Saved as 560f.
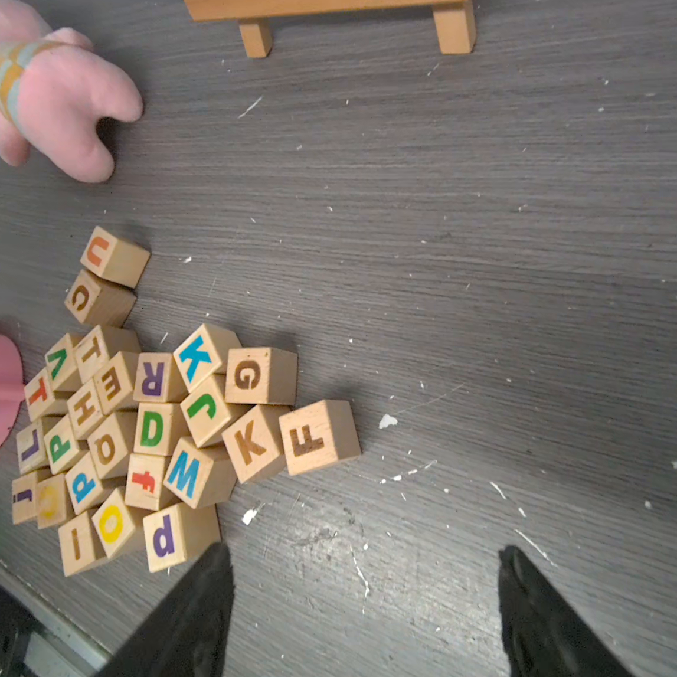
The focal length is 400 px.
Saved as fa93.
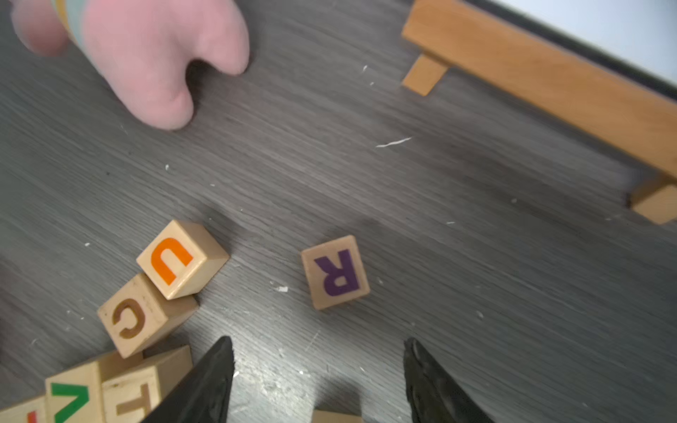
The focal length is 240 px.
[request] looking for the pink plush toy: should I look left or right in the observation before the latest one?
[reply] left
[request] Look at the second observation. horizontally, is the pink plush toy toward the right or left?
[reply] left
